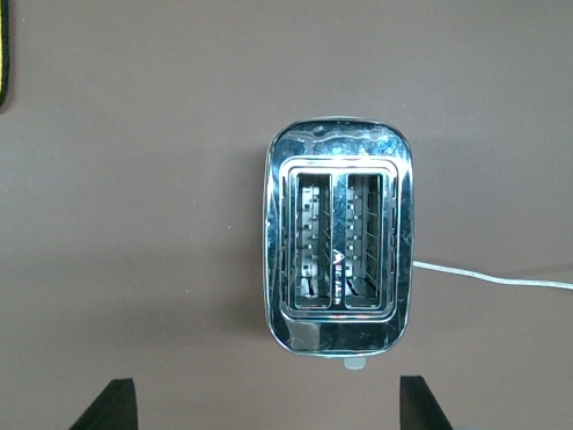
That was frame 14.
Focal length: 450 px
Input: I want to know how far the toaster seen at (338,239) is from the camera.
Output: 459 mm
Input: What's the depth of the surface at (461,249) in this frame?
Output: 633 mm
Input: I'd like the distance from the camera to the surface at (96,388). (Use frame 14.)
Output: 656 mm
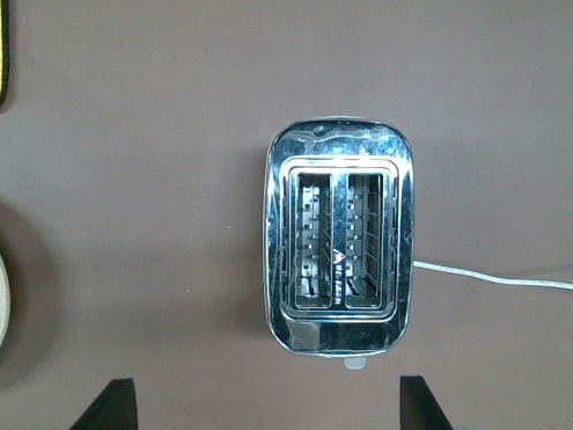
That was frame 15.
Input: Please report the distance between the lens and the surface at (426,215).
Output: 632 mm
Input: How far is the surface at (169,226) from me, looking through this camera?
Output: 642 mm
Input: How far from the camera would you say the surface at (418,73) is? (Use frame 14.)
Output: 622 mm
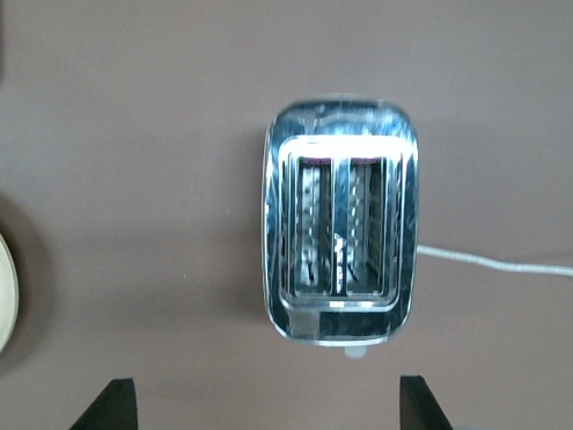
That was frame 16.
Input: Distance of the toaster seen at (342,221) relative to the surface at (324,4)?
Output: 323 mm
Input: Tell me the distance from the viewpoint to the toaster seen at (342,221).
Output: 446 mm
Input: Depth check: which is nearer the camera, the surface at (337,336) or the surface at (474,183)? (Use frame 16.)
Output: The surface at (337,336)
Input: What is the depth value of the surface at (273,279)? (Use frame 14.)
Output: 460 mm
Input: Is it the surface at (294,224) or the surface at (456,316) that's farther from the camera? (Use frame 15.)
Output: The surface at (456,316)
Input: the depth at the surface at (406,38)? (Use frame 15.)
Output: 620 mm
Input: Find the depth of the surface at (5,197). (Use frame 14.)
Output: 643 mm
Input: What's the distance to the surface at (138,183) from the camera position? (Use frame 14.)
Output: 639 mm
